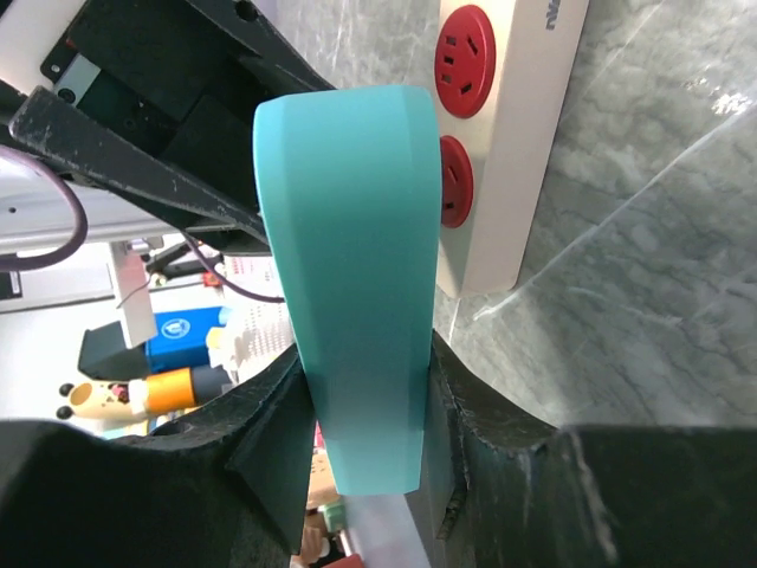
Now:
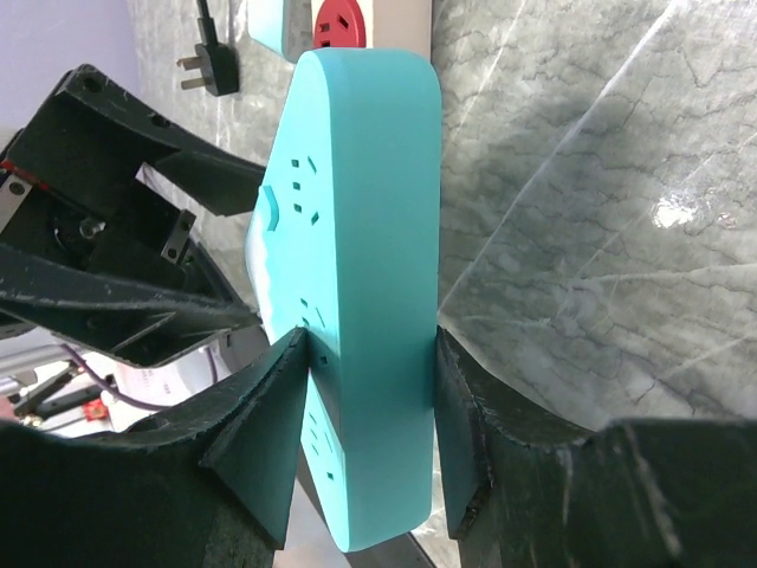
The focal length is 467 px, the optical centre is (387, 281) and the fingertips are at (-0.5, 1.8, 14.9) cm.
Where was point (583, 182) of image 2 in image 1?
out of view
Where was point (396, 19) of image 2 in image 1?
out of view
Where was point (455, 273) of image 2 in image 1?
[572, 234]
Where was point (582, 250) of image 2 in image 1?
[754, 245]
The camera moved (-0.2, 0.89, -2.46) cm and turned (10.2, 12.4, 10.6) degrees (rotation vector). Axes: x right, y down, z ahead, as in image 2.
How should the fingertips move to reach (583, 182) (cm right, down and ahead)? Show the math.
Same point in image 1: out of view, so can't triangulate
Depth by eye ~ 14.7 cm
Right of the camera = (x - centre x) * depth / focal length = (583 - 387) * 14.7 / 467 = 6.2 cm
Down from the camera = (y - centre y) * depth / focal length = (182 - 281) * 14.7 / 467 = -3.1 cm
Offset = (right, down, depth) - fingertips = (6.2, -3.1, 14.7) - (-0.5, 1.8, 14.9) = (6.7, -4.9, -0.2) cm
If I closed now, would that point be between the fingertips? no
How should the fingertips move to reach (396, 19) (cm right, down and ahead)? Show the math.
Same point in image 1: out of view, so can't triangulate
Depth by eye ~ 16.9 cm
Right of the camera = (x - centre x) * depth / focal length = (396 - 387) * 16.9 / 467 = 0.3 cm
Down from the camera = (y - centre y) * depth / focal length = (19 - 281) * 16.9 / 467 = -9.5 cm
Offset = (right, down, depth) - fingertips = (0.3, -9.5, 16.9) - (-0.5, 1.8, 14.9) = (0.8, -11.3, 2.0) cm
If I closed now, would that point be between the fingertips? no
